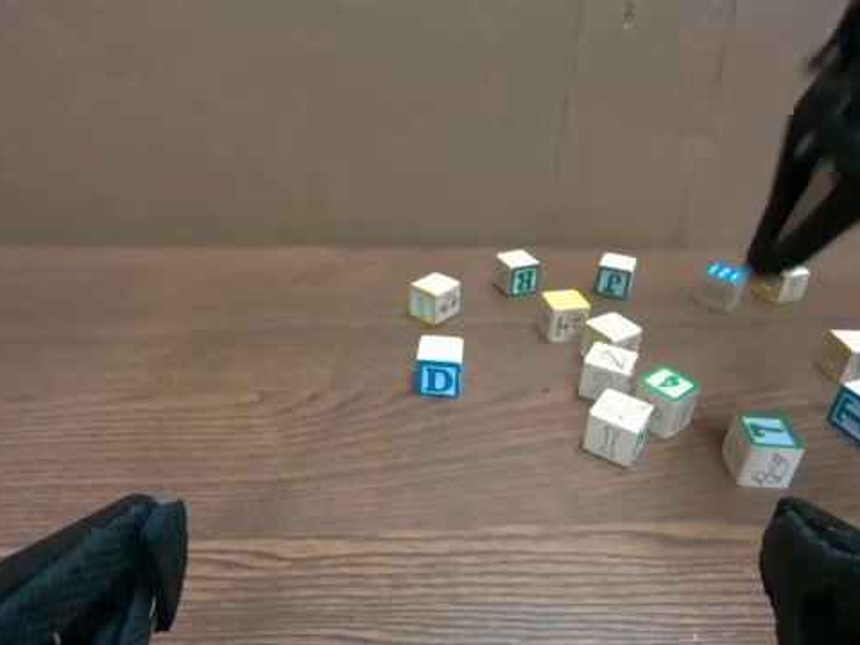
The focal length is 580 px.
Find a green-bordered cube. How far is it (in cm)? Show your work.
Position in the image: (762, 450)
Edge pixels: (760, 487), (765, 415)
Size in the image = √((765 − 760)² + (487 − 415)²) = 72 px
Physical size ≈ 4.1 cm
Depth = focal length × physical size / size in the image = 580 × 4.1 / 72 = 33.0 cm
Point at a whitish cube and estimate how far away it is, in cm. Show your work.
Position in the image: (615, 429)
Edge pixels: (604, 458), (629, 397)
Size in the image = √((629 − 604)² + (458 − 397)²) = 66 px
Physical size ≈ 4.0 cm
Depth = focal length × physical size / size in the image = 580 × 4.0 / 66 = 35.2 cm
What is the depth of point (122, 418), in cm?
36.2
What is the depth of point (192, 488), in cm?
31.5
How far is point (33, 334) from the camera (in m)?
0.441
